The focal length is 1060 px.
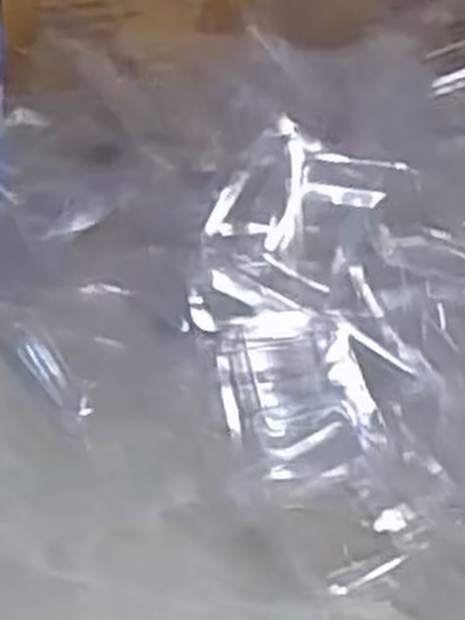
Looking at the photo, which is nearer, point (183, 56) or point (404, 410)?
point (404, 410)

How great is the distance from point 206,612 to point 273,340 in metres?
0.147

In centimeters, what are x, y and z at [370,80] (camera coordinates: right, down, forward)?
(8.1, -13.6, 63.9)

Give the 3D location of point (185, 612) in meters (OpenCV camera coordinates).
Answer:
(-0.020, 0.123, 0.429)

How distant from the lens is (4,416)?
49.2 centimetres

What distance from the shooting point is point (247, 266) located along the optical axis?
53.5 cm

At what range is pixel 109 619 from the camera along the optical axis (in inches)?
16.73

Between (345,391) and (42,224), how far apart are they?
188mm

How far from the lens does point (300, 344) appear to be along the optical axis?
520 mm

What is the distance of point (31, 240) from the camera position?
22.35 inches

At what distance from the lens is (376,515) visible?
1.542ft

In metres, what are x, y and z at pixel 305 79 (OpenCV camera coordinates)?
(0.043, -0.138, 0.640)

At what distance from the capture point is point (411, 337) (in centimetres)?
53.4

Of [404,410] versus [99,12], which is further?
[99,12]

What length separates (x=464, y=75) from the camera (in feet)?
2.010

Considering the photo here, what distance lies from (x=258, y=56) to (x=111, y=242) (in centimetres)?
15.3

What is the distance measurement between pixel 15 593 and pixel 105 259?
0.652ft

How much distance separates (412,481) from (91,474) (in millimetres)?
145

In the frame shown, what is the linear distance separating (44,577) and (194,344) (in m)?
0.145

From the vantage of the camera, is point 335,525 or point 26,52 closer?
point 335,525

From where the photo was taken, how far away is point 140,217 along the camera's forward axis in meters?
0.558
